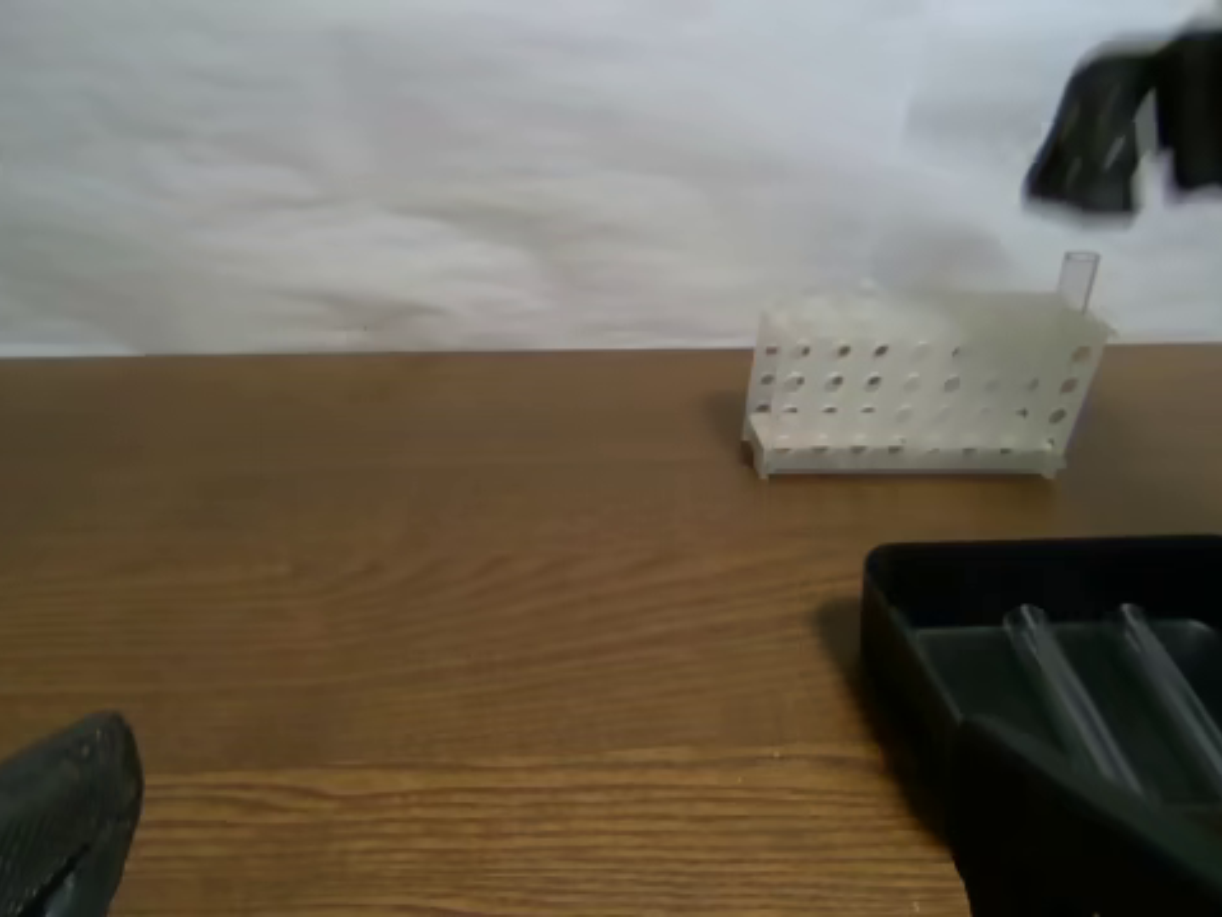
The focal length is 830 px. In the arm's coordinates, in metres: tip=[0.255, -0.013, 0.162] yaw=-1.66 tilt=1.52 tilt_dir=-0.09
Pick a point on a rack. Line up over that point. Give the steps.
Rack: at (915, 383)
Spot straight below the gripper: below the image
Gap right in the image ≈ 0.201 m
Gap up in the image ≈ 0.359 m
Image right, in the arm's axes = (cos(yaw), sin(yaw)) = (cos(-1.66), sin(-1.66)) = (-0.089, -0.996)
Image up, in the arm's axes = (-sin(yaw), cos(yaw)) = (0.996, -0.089)
Move = gap right × image right + gap up × image up = 0.201 × (-0.089, -0.996) + 0.359 × (0.996, -0.089) = (0.340, -0.232) m
Target = tip + move = (0.255, -0.013) + (0.340, -0.232) = (0.595, -0.245) m
Length of the move = √(0.340² + (-0.232)²) = 0.412 m
Lined up to begin with (within 0.02 m)? 0.412 ≥ 0.02, so no
